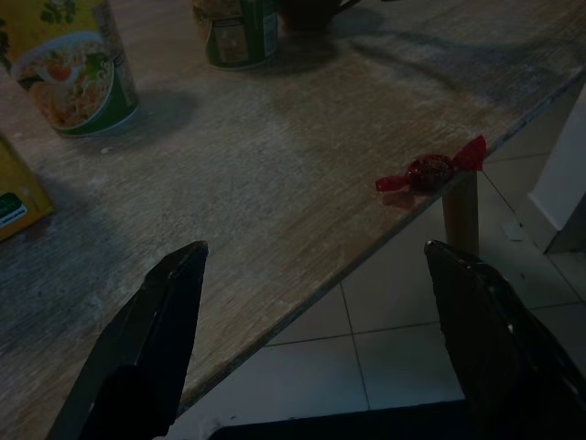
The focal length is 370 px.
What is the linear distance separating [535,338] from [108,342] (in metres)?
0.078

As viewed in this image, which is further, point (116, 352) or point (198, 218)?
point (198, 218)

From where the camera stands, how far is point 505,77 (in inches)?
10.92

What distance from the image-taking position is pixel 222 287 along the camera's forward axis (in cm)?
18.3

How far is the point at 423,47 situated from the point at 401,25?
2.03 inches

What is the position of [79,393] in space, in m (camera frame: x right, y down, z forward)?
(-0.036, 0.029, 0.060)

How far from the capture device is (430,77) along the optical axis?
28.8 cm

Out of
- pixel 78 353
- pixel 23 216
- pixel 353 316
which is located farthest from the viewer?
pixel 353 316

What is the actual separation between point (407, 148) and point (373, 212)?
5.7 cm

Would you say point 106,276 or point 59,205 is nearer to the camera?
point 106,276

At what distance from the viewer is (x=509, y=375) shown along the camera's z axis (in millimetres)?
67

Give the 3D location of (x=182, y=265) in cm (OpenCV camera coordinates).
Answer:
(-2.6, 1.1, 8.7)

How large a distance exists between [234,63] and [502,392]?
0.312m

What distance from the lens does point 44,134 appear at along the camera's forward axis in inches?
10.94

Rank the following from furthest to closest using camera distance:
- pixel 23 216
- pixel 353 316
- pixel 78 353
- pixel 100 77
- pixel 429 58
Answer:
pixel 353 316
pixel 429 58
pixel 100 77
pixel 23 216
pixel 78 353

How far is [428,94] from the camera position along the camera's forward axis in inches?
10.70

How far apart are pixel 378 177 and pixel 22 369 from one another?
0.655 ft

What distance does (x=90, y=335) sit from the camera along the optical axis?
0.538 ft

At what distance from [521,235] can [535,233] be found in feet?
0.114

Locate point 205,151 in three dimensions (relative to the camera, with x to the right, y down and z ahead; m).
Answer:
(-0.061, -0.046, 0.256)

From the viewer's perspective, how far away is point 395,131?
0.247m

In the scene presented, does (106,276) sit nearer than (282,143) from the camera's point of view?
Yes

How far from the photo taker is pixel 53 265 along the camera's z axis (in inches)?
7.59
